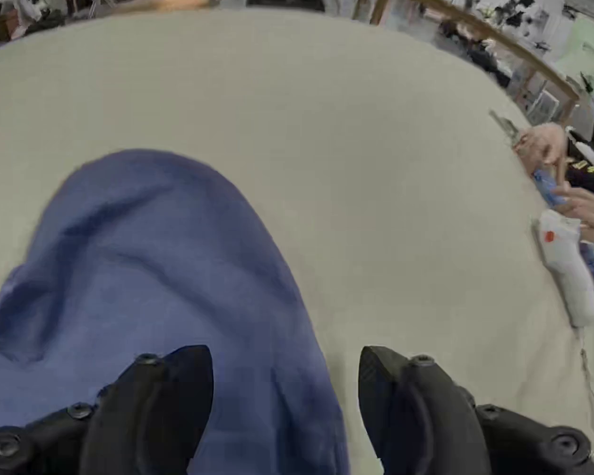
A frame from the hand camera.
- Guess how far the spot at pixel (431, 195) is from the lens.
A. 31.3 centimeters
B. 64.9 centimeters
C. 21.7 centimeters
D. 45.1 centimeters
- C
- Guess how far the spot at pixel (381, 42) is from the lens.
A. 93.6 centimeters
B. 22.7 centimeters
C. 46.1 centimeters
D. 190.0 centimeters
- C
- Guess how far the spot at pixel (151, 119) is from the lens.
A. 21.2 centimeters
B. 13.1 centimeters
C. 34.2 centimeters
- A
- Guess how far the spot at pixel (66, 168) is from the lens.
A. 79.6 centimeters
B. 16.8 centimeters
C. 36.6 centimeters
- B
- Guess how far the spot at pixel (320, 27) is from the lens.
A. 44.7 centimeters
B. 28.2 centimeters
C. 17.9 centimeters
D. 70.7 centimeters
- A
